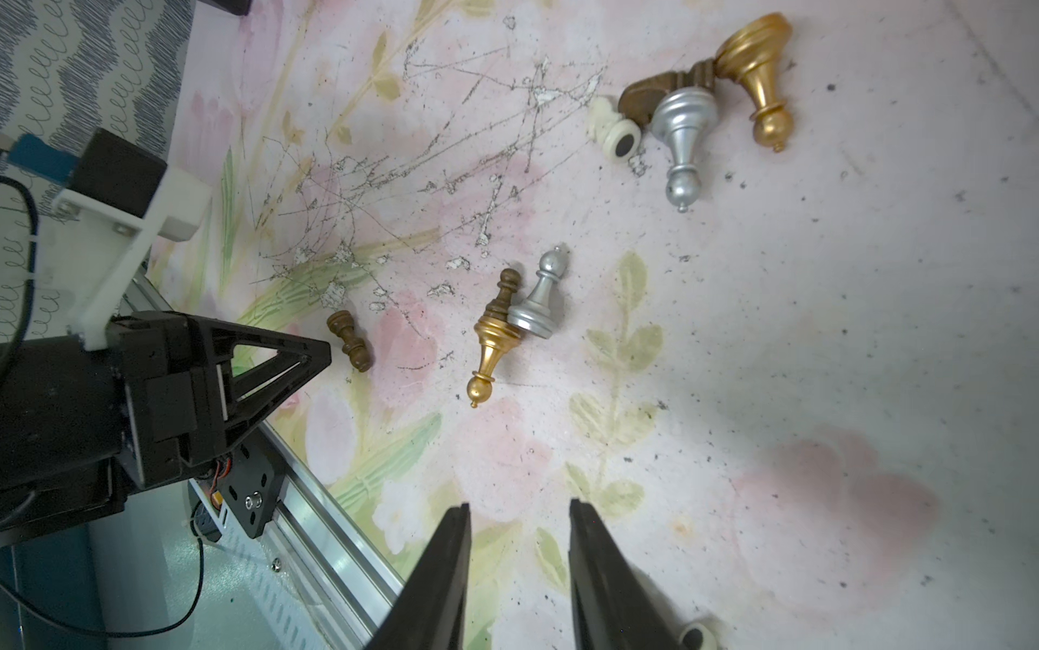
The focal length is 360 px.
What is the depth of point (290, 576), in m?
0.282
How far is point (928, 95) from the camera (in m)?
0.123
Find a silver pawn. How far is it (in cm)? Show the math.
Location: (528, 314)
Endpoints: (525, 329), (566, 264)
Size in the image = √((566 - 525)² + (329 - 264)²) = 77 px
Actual size ≈ 3.8 cm
Distance from the camera = focal length · actual size / size in the image = 360 · 3.8 / 77 = 17.8 cm
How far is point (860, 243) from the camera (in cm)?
13.1
